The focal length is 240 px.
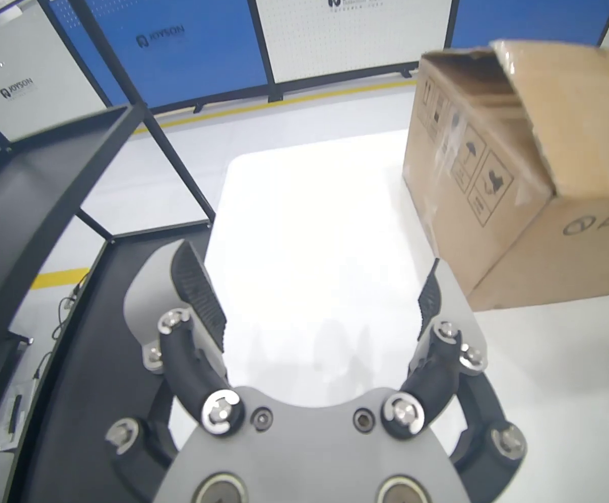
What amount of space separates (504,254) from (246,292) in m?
0.258

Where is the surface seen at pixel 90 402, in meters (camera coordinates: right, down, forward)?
(-0.436, 0.307, 0.477)

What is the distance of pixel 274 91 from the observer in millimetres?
1958

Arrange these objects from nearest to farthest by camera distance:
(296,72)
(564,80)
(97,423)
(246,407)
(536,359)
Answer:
(246,407) < (564,80) < (536,359) < (97,423) < (296,72)

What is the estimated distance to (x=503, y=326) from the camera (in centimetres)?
22.8

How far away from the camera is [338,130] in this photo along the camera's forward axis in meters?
1.579

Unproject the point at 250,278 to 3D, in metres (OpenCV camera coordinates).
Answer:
(-0.068, 0.035, 0.312)

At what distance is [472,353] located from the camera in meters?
0.080

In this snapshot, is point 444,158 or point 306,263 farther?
point 306,263

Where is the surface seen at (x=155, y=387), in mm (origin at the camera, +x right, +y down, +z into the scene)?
(-50, 46, 81)

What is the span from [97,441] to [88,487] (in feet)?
0.237

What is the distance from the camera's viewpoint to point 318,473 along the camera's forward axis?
4.8 centimetres

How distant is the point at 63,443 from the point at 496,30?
3.175m

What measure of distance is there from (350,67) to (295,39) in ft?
1.592

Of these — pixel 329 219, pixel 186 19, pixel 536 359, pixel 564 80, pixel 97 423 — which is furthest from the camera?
pixel 186 19

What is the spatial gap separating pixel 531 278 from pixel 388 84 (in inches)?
90.24

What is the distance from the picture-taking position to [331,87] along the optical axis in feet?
6.591

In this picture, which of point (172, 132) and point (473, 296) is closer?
point (473, 296)

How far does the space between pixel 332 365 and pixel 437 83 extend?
29.7 centimetres

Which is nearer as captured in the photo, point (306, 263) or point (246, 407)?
point (246, 407)

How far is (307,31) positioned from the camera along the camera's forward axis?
1671mm

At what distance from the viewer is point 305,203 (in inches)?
14.87

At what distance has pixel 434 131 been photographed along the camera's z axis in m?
0.250
